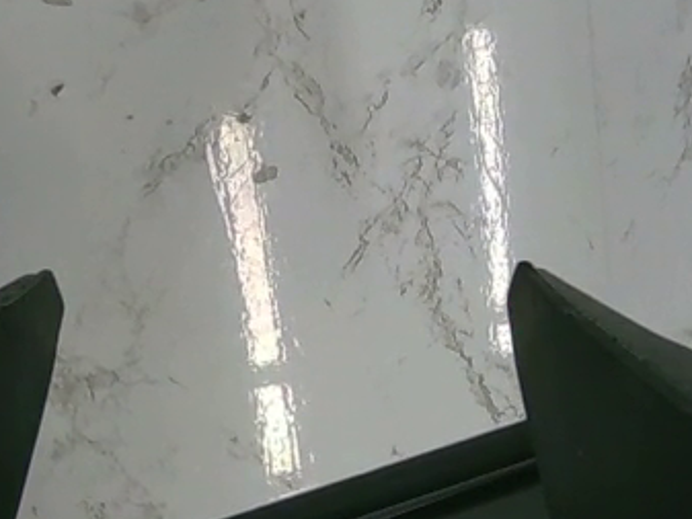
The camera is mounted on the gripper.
[request] Depth comparison between the point at (31,437) and the point at (177,302): which is farther?
a. the point at (177,302)
b. the point at (31,437)
[reply] a
[request] dist the point at (198,187) to the point at (101,210)?
a. 0.018 meters
b. 0.038 meters
c. 0.081 meters
d. 0.008 meters
[reply] b
[request] What is the direct line distance between the point at (177,302) and the point at (31,437)?
a. 0.186 meters
b. 0.370 meters
[reply] a
[request] Say the depth of the point at (198,187).
a. 0.216 meters
b. 0.150 meters
c. 0.311 meters
d. 0.105 meters
[reply] c
[request] distance the point at (545,226) and the point at (239,493)
a. 0.183 meters
b. 0.259 meters
c. 0.129 meters
d. 0.091 meters
[reply] a
